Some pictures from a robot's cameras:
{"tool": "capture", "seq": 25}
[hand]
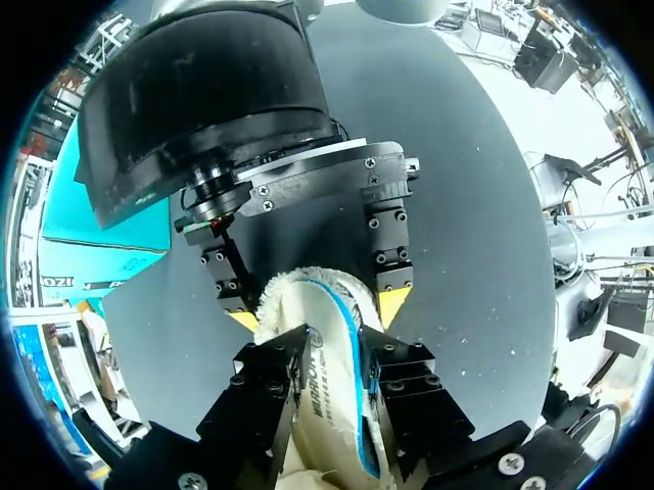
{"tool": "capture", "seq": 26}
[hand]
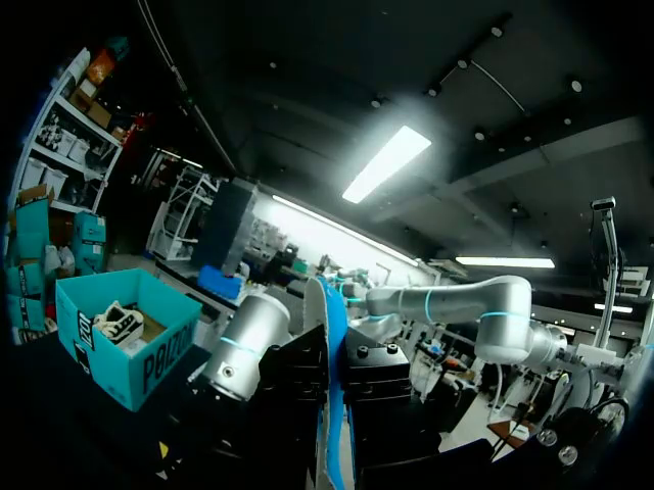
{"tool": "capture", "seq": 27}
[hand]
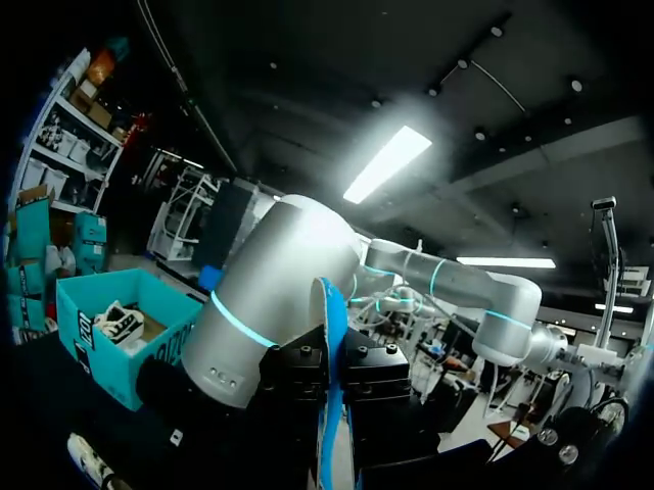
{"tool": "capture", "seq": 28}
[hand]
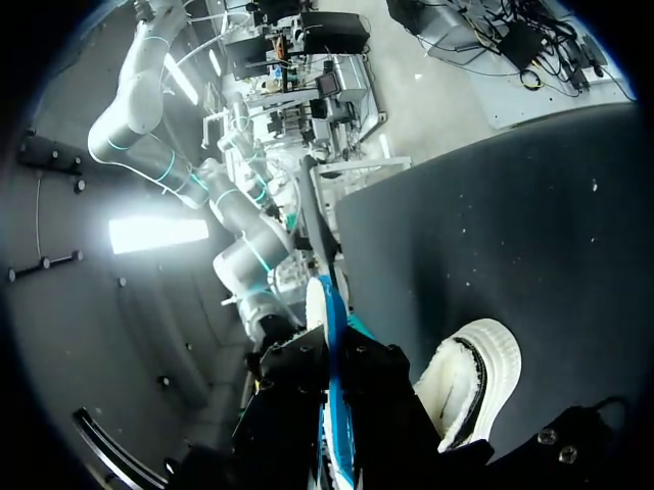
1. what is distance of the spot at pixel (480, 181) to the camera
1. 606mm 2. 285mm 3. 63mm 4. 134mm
4. 134mm
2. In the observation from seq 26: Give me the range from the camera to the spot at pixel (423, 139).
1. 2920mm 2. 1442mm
2. 1442mm
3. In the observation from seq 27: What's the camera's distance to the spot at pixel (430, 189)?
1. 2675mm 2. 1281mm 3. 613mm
1. 2675mm
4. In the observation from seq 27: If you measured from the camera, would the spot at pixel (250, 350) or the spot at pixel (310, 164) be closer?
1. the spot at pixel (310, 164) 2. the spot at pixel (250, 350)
2. the spot at pixel (250, 350)
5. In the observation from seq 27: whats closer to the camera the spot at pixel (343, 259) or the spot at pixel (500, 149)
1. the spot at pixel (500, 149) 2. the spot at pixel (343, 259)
2. the spot at pixel (343, 259)
